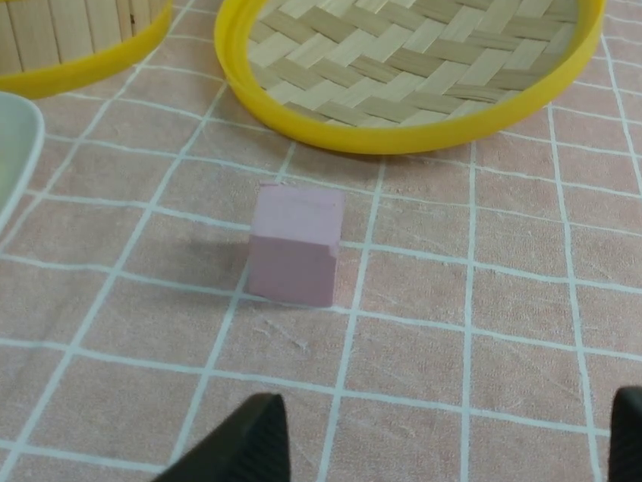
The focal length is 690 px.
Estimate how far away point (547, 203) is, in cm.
36.3
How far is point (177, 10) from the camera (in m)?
0.452
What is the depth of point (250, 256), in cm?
27.2
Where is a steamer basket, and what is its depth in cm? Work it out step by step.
Position in the image: (383, 65)
Edges: (222, 65), (584, 65)
Span in the image = 584 - 222 = 362 px
Actual span: about 20.0 cm
Distance from the camera = focal length * actual span / span in the image = 690 * 20.0 / 362 = 38.1 cm
